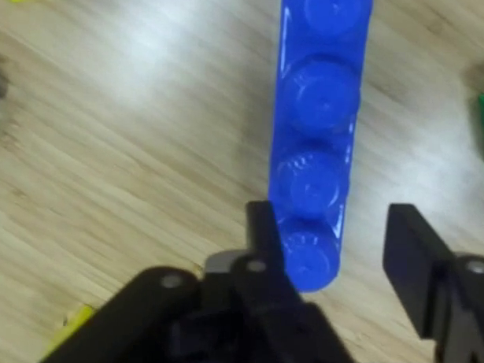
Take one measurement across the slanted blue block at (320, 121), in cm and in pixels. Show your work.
Physical size ≈ 2.9 cm
Endpoints: (274, 117), (355, 125)
Apparent size = √((355 − 274)² + (125 − 117)²) = 81 px
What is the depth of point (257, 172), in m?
0.270
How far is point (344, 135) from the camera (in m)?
0.208
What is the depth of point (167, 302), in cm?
11.1
